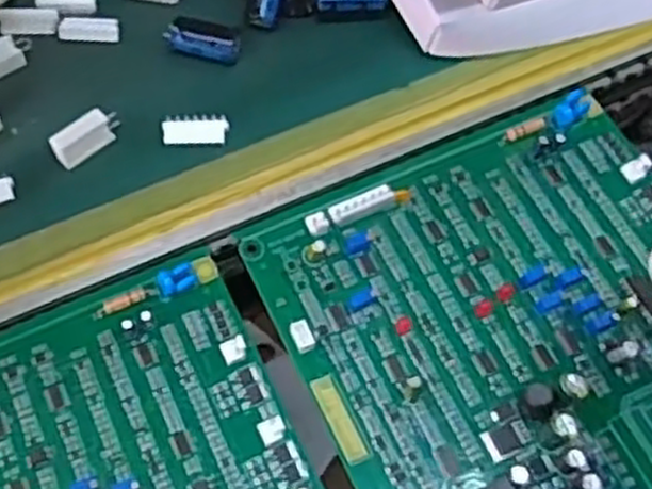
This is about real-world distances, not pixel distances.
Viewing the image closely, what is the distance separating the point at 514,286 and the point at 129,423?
161 mm

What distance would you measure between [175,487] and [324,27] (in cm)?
21.4

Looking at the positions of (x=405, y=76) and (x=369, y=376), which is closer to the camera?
(x=369, y=376)

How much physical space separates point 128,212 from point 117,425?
0.08m

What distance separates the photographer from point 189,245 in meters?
0.35

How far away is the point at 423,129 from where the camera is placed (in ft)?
1.24

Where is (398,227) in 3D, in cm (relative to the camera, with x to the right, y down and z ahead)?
(3.0, -0.8, 36.1)

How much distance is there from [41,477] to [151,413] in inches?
1.79

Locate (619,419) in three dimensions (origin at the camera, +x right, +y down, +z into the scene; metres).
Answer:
(0.108, 0.064, 0.336)

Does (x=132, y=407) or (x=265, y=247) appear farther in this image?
(x=265, y=247)

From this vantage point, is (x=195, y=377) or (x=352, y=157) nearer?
(x=195, y=377)

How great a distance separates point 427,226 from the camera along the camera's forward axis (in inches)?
14.28

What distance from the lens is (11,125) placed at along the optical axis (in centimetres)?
35.9

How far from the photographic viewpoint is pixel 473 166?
377 millimetres

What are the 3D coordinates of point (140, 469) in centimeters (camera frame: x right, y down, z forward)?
(-6.9, 8.2, 31.2)

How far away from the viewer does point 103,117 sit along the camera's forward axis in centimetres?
35.1

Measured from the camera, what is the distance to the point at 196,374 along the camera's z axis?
1.077 ft

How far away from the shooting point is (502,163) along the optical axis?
378 mm

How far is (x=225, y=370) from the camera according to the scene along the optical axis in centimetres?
33.0

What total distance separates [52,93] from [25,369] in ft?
0.42

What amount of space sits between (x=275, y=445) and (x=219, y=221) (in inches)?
3.68
